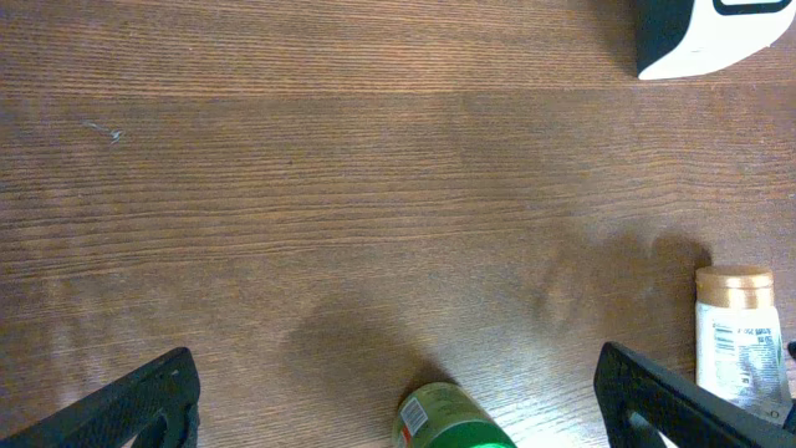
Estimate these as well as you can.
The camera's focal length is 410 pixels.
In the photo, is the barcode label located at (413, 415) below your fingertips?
Yes.

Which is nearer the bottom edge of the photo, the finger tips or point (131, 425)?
Point (131, 425).

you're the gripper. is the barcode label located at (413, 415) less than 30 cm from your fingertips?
Yes.

